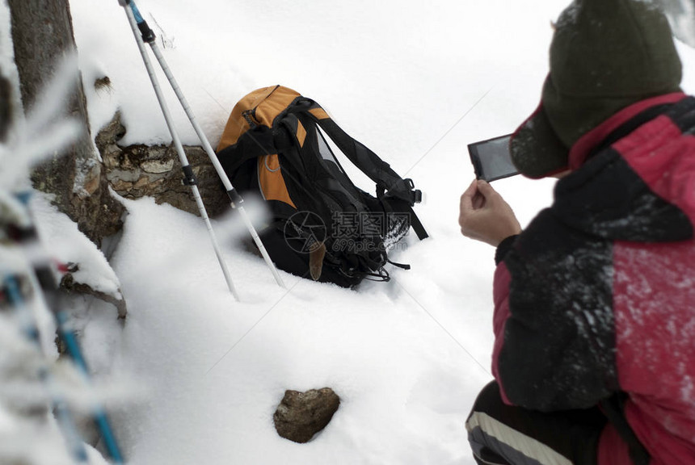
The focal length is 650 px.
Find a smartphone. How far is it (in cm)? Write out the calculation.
Pixel: (492, 158)
Endpoints: (473, 142), (513, 175)
Size in pixels = sqrt((513 - 473)^2 + (175 - 142)^2) = 52 px
Real size ≈ 8.3 cm
Distance = focal length * real size / size in pixels = 650 * 8.3 / 52 = 103.8 cm
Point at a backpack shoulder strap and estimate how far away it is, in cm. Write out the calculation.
Pixel: (368, 165)
Endpoints: (298, 98), (427, 236)
Size in pixels = sqrt((427 - 298)^2 + (236 - 98)^2) = 189 px
Real size ≈ 43.4 cm
Distance = focal length * real size / size in pixels = 650 * 43.4 / 189 = 149.3 cm
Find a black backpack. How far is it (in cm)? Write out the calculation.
Pixel: (315, 189)
Endpoints: (237, 103), (388, 279)
Size in pixels = sqrt((388 - 237)^2 + (279 - 103)^2) = 232 px
Real size ≈ 50.0 cm
Distance = focal length * real size / size in pixels = 650 * 50.0 / 232 = 140.1 cm
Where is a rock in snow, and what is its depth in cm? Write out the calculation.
Pixel: (305, 413)
Endpoints: (276, 429), (337, 395)
Size in pixels = sqrt((337 - 276)^2 + (429 - 395)^2) = 70 px
Real size ≈ 12.3 cm
Distance = focal length * real size / size in pixels = 650 * 12.3 / 70 = 114.2 cm
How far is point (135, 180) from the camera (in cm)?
130.9
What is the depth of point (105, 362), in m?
1.146
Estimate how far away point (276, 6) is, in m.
2.073
